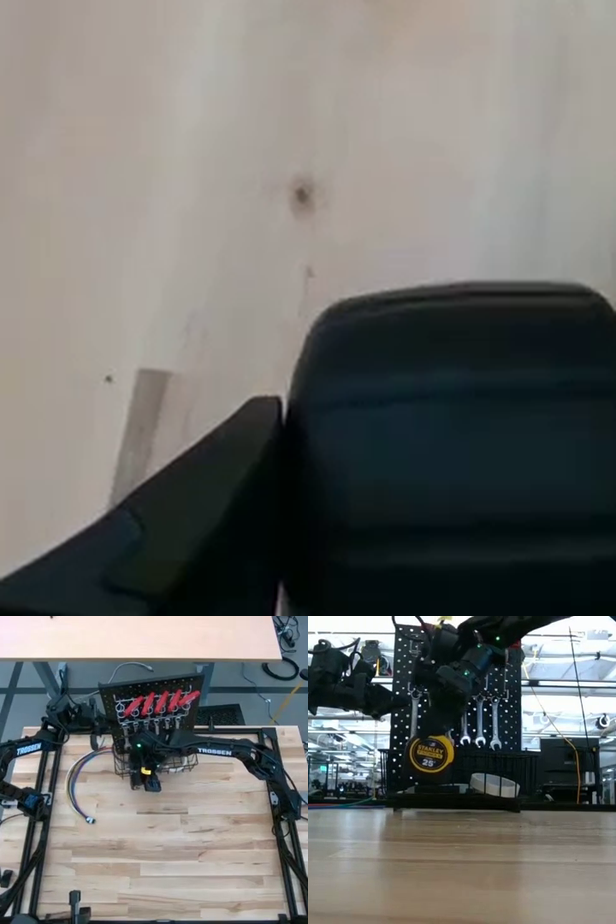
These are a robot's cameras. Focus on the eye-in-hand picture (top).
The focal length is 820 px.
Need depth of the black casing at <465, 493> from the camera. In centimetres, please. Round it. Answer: I'd estimate 8 cm.
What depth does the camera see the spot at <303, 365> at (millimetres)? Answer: Depth: 97 mm.
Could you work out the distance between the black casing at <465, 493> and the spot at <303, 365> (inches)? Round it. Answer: Roughly 1 in.
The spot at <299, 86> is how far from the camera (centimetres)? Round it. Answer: Close to 24 cm.
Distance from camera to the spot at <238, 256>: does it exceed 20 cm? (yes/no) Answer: Yes
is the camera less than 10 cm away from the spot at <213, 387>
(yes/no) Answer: No
